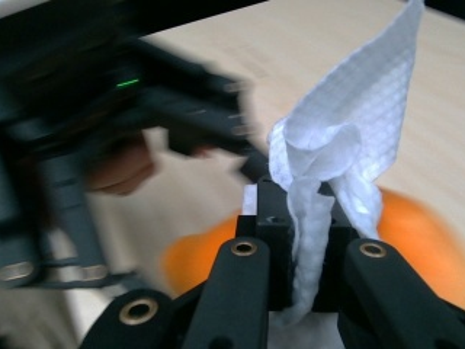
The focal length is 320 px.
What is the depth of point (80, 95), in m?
0.119
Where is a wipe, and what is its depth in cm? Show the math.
Location: (334, 141)
Edge pixels: (270, 148), (384, 169)
Apparent size = sqrt((384 - 270)**2 + (169 - 148)**2) = 116 px
True size ~ 3.7 cm
Depth = focal length * true size / apparent size = 320 * 3.7 / 116 = 10.2 cm
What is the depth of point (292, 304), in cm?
7.8
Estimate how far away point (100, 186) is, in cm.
16.9
